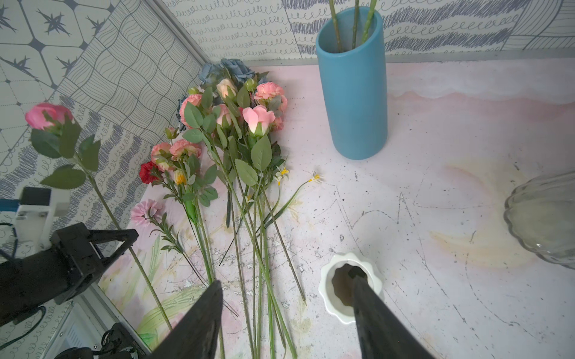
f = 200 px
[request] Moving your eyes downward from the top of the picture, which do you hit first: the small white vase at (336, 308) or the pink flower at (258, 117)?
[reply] the pink flower
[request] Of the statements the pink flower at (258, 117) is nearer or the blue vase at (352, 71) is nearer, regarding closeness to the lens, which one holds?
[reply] the blue vase is nearer
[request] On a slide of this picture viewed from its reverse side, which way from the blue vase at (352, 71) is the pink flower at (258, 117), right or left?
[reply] right
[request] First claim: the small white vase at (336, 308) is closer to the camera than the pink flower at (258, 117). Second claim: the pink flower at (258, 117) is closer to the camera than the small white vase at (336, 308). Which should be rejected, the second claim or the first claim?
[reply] the second claim
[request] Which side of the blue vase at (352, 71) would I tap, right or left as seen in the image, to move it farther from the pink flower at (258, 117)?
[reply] left
